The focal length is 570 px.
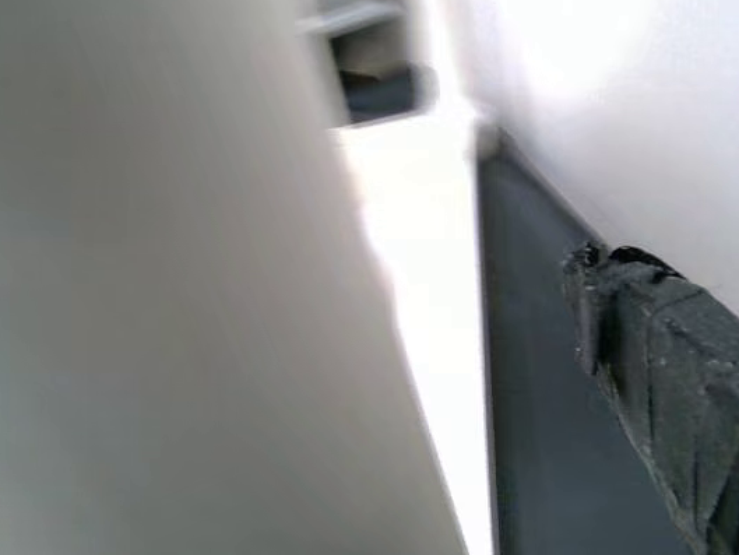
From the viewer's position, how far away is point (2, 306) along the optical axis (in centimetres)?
4.5

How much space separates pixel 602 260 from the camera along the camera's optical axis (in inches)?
3.59

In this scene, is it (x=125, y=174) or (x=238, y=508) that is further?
(x=238, y=508)

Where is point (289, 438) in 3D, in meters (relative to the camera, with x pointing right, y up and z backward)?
(-0.011, -0.021, -0.075)

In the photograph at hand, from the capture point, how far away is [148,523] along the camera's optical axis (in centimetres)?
6.5

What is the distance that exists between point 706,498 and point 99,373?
6.9 cm

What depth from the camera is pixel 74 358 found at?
0.157 ft

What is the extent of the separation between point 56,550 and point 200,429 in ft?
0.084

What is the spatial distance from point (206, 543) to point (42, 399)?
0.031 metres

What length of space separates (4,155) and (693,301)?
76 mm

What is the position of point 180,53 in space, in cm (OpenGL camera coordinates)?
(-1.3, 1.6, -3.8)

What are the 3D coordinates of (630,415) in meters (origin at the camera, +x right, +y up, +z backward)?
(0.037, -0.020, -0.083)

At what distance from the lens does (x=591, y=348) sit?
0.296 ft

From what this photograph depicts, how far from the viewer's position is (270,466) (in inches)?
2.92

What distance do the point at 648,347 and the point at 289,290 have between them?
5.2 cm

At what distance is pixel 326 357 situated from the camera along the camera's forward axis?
0.061 m

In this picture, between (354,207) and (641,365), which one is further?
(641,365)

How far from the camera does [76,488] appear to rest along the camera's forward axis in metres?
0.060

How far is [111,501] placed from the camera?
6.2 cm

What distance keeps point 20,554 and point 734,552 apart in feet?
0.269

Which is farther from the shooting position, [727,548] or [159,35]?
[727,548]
